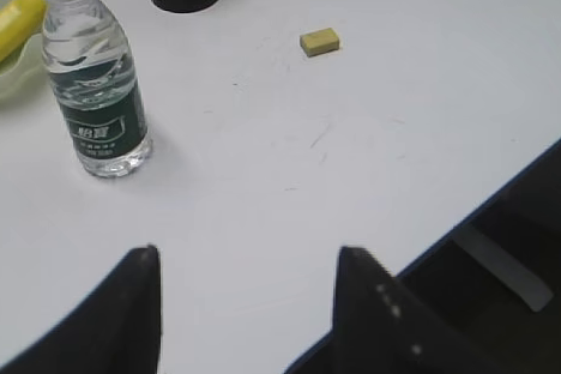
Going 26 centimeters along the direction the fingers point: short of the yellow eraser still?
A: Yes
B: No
A
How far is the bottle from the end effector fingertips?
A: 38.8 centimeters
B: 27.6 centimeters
B
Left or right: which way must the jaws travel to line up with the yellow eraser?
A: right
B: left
A
